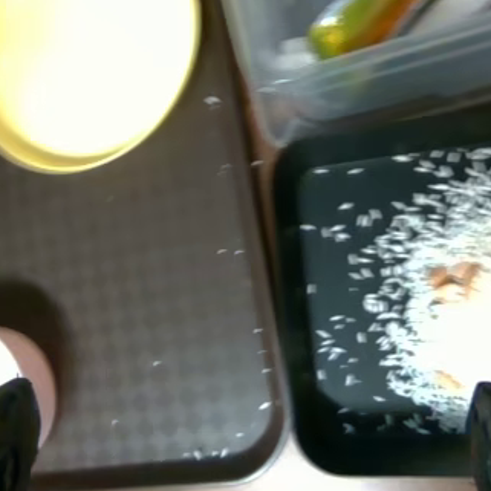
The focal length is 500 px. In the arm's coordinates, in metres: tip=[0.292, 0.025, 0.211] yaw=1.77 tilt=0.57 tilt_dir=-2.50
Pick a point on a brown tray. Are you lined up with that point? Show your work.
Brown tray: at (103, 259)
Going straight down, the gripper lands at: (341, 329)
Gap right in the image ~ -0.167 m
Gap up in the image ~ 0.044 m
Image right, in the arm's axes = (cos(yaw), sin(yaw)) = (cos(1.77), sin(1.77)) = (-0.198, 0.980)
Image up, in the arm's axes = (-sin(yaw), cos(yaw)) = (-0.980, -0.198)
Move = gap right * image right + gap up * image up = -0.167 * (-0.198, 0.980) + 0.044 * (-0.980, -0.198) = (-0.010, -0.172) m
Goal = tip + move = (0.292, 0.025) + (-0.010, -0.172) = (0.282, -0.147) m
Length of the move = sqrt((-0.010)**2 + (-0.172)**2) = 0.172 m
Lined up (within 0.02 m)? 0.172 >= 0.02, so no
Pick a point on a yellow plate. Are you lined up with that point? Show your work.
Yellow plate: at (83, 35)
Going straight down, the gripper lands at: (341, 329)
Gap right in the image ~ -0.184 m
Gap up in the image ~ 0.209 m
Image right, in the arm's axes = (cos(yaw), sin(yaw)) = (cos(1.77), sin(1.77)) = (-0.198, 0.980)
Image up, in the arm's axes = (-sin(yaw), cos(yaw)) = (-0.980, -0.198)
Move = gap right * image right + gap up * image up = -0.184 * (-0.198, 0.980) + 0.209 * (-0.980, -0.198) = (-0.168, -0.222) m
Goal = tip + move = (0.292, 0.025) + (-0.168, -0.222) = (0.124, -0.197) m
Length of the move = sqrt((-0.168)**2 + (-0.222)**2) = 0.278 m
Lined up (within 0.02 m)? 0.278 >= 0.02, so no
